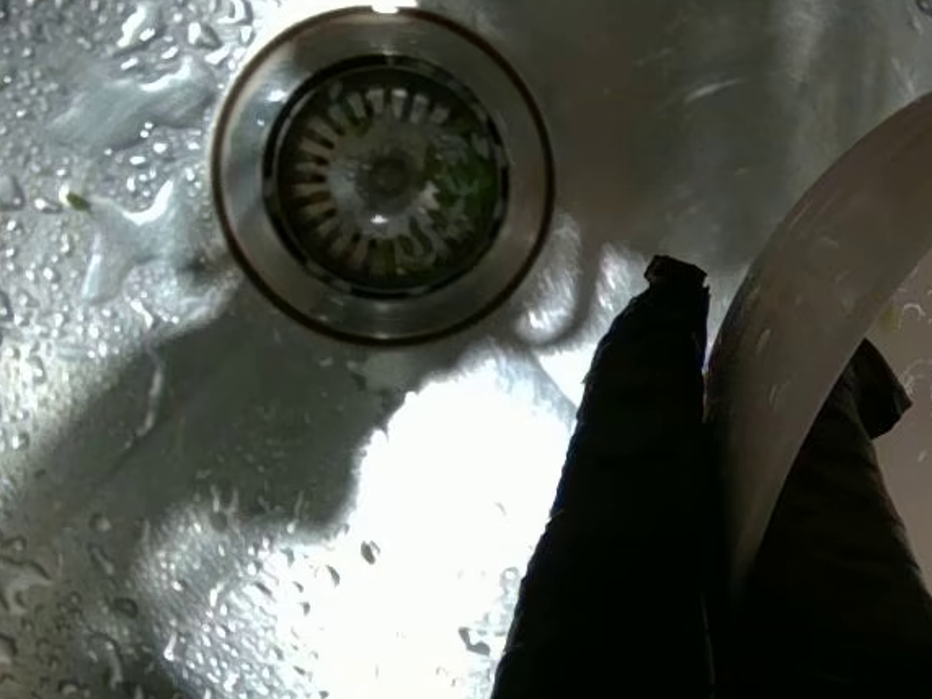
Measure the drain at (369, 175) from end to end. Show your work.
Actual span ≈ 12.2 cm
Edge pixels: (214, 175), (549, 175)
Span in the image = 549 − 214 = 335 px
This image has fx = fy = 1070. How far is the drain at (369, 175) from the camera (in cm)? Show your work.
Distance = focal length × actual span / span in the image = 1070 × 12.2 / 335 = 39.0 cm
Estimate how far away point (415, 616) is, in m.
0.427
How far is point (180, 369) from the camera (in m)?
0.397
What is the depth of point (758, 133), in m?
0.415
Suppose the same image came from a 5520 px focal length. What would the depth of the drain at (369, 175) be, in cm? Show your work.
Distance = focal length × actual span / span in the image = 5520 × 12.2 / 335 = 201.0 cm
